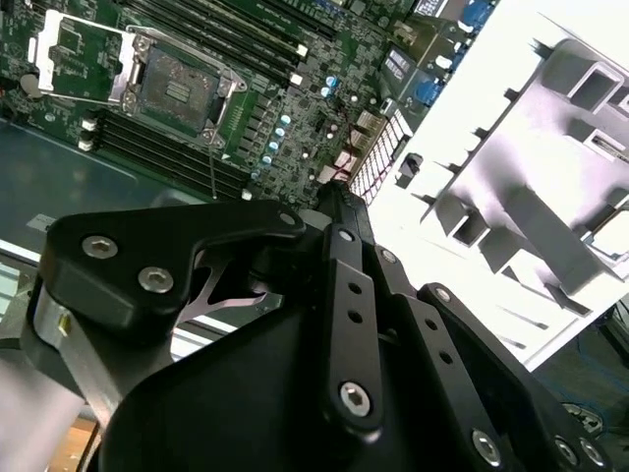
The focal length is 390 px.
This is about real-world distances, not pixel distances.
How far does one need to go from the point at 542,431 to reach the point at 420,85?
0.183m

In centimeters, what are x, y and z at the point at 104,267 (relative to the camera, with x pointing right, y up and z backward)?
(-3.9, -0.7, -7.3)

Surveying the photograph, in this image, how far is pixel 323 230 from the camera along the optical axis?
4.98 inches

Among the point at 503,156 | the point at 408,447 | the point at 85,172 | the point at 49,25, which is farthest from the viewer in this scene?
the point at 503,156

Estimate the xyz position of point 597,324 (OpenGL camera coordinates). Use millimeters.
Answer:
(823, -264, -1116)

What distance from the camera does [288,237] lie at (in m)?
0.111

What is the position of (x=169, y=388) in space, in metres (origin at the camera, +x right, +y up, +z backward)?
(-0.022, -0.024, -0.060)

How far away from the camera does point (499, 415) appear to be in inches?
3.67

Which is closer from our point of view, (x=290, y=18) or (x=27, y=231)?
(x=27, y=231)

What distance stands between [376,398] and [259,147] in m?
0.311

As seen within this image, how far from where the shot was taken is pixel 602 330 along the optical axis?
3.636ft

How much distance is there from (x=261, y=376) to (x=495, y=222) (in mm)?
387

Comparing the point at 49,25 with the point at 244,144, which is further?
the point at 244,144

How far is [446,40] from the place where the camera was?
206 mm

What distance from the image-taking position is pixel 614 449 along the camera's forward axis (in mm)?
2056

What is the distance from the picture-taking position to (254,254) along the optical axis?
0.109 meters

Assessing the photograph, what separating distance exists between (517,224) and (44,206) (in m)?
0.402

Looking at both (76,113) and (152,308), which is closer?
(152,308)

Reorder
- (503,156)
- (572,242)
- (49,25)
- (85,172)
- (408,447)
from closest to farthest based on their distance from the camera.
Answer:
(408,447) → (49,25) → (572,242) → (85,172) → (503,156)

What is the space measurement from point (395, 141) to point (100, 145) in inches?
10.61

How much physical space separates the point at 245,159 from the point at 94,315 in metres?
0.300

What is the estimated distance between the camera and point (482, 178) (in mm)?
376

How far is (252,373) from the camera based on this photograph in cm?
7.0
